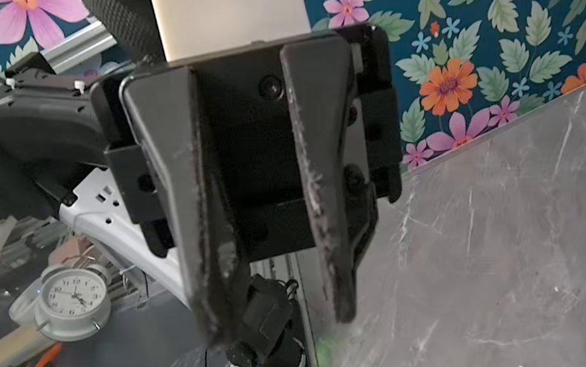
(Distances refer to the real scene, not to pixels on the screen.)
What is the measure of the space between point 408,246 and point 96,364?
1.767 ft

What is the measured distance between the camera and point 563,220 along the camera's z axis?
1.820 ft

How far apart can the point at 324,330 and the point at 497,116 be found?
1.655ft

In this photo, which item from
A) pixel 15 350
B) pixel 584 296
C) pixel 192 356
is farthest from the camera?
pixel 15 350

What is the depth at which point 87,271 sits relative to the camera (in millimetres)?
828

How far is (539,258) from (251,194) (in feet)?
1.639

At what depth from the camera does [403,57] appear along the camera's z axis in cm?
74.0

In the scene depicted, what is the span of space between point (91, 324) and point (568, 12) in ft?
3.113

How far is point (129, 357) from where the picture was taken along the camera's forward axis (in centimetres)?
72.4

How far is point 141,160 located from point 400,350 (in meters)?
0.461

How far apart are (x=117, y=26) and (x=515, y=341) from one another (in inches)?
18.74

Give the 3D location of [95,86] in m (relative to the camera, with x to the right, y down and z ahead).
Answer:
(-0.061, -0.028, 0.151)

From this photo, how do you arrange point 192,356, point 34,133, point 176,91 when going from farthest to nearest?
point 192,356
point 34,133
point 176,91

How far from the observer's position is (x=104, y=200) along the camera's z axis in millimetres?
464

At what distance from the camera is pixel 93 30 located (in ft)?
2.102

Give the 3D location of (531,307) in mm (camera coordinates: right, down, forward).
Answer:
(282, 137, 491)

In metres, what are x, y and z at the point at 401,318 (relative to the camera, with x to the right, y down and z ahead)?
(0.145, 0.166, 0.561)

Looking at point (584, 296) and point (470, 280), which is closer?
point (584, 296)

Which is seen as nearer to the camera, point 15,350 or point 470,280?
point 470,280

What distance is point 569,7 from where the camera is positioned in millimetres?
725

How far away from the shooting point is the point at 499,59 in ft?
2.490

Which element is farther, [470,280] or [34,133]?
[470,280]

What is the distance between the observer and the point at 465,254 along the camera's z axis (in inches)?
23.08
